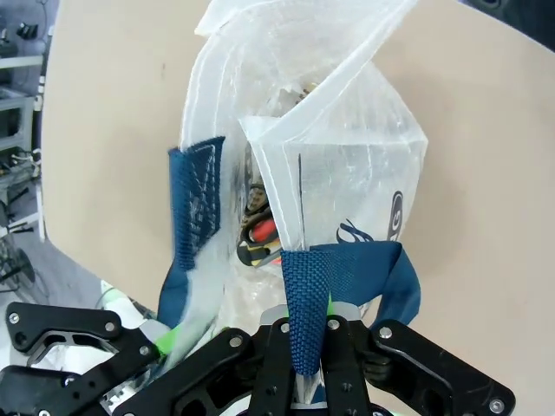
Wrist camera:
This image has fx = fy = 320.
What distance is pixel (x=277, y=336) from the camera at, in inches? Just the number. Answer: 4.0
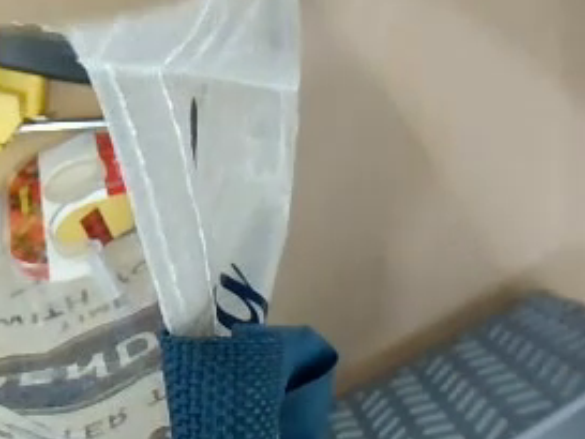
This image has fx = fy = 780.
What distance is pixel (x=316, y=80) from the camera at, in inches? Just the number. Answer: 14.2
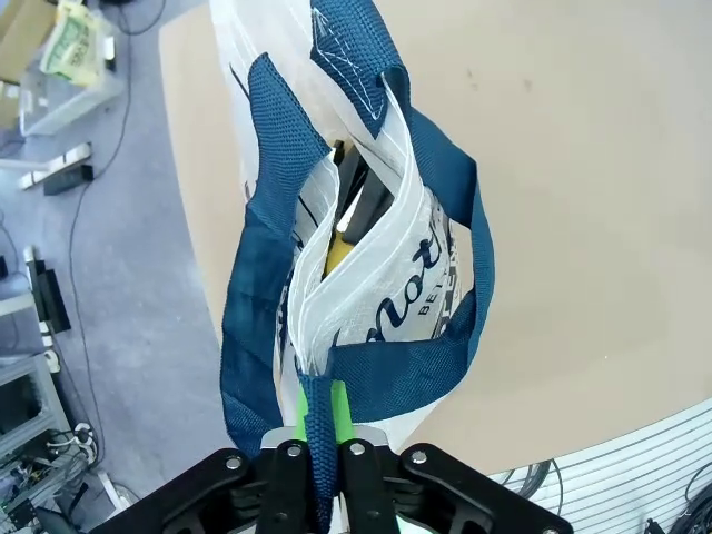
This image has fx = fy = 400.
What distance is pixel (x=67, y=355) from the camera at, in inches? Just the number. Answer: 61.0
